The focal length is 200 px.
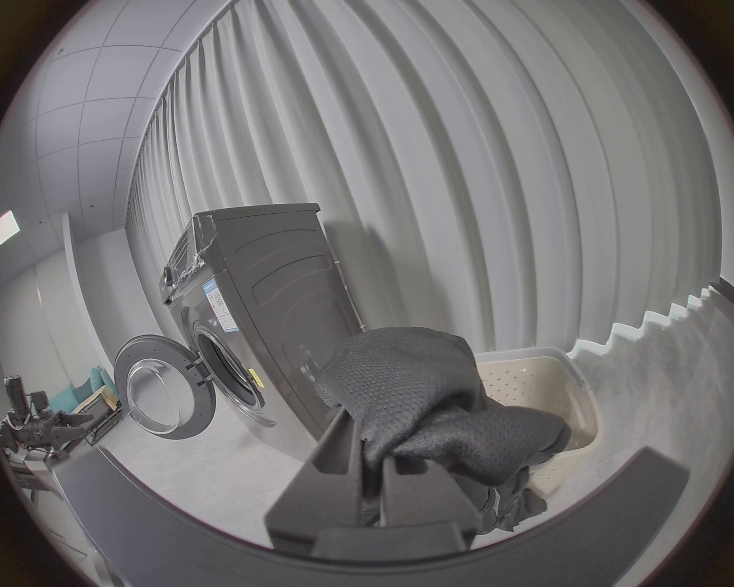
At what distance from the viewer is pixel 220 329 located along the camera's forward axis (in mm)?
383

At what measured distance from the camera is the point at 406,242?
28.91 inches

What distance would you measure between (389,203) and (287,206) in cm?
36.2

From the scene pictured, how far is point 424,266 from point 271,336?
0.611m

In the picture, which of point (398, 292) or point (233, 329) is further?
point (398, 292)

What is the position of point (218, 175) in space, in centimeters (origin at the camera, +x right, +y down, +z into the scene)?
(-87.8, -69.3, 89.2)

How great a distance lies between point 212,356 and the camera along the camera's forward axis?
0.613 m

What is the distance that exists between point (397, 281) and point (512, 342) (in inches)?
21.69

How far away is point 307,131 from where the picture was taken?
666 millimetres

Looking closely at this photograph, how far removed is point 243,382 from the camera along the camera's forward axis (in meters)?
0.657

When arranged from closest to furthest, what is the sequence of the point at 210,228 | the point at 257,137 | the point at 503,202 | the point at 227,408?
1. the point at 210,228
2. the point at 503,202
3. the point at 257,137
4. the point at 227,408

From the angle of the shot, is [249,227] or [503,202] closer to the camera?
[249,227]

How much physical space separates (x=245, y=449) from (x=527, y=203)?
158.9 centimetres

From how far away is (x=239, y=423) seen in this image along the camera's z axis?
92.0 centimetres

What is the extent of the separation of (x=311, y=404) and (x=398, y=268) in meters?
0.538

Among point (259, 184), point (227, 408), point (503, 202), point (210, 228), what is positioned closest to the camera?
point (210, 228)

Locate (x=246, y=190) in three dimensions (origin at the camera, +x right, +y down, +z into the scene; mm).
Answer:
(-624, -529, 857)

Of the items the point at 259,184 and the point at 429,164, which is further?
the point at 259,184

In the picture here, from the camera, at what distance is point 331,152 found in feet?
2.351

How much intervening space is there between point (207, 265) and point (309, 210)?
1.240 feet

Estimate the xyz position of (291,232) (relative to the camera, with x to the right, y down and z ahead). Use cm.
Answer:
(-21.0, -16.5, 51.4)

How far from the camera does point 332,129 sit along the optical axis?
65.5cm

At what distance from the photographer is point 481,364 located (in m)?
0.425
